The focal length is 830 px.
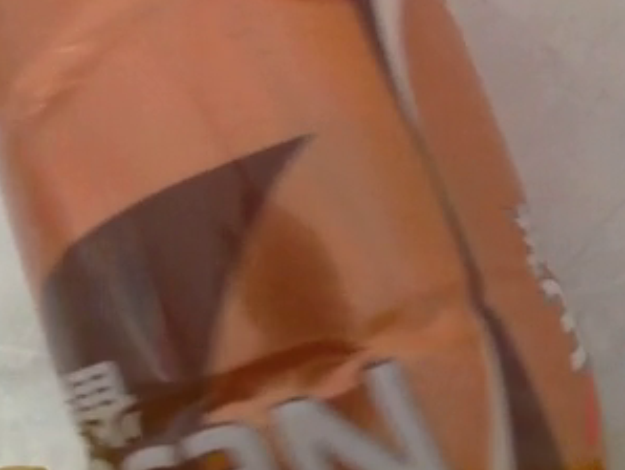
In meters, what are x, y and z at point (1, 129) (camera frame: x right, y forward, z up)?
(-0.030, 0.079, 0.010)

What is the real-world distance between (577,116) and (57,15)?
8.2cm

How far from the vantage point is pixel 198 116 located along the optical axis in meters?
0.070

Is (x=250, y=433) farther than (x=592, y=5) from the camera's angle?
No

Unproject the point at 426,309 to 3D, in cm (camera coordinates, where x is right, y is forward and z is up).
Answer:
(0.9, 6.7, -0.6)

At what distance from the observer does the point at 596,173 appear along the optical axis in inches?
4.88

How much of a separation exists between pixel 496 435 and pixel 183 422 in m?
0.026

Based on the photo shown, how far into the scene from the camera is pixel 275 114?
68mm

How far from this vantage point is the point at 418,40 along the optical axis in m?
0.072

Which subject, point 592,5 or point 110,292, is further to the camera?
point 592,5

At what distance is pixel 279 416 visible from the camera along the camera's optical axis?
6.8cm

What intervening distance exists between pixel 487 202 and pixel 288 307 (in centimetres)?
1.9

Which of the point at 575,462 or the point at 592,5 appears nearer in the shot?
the point at 575,462

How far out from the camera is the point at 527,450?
0.069 metres

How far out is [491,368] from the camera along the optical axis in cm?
6.8

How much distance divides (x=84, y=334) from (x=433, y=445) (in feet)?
0.104

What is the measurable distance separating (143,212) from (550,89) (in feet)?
0.259

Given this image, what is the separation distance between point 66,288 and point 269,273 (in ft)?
0.066

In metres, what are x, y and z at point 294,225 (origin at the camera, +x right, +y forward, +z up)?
(-0.001, 0.068, 0.001)

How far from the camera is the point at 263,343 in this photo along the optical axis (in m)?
0.068

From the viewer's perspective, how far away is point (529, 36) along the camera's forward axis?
0.129 meters
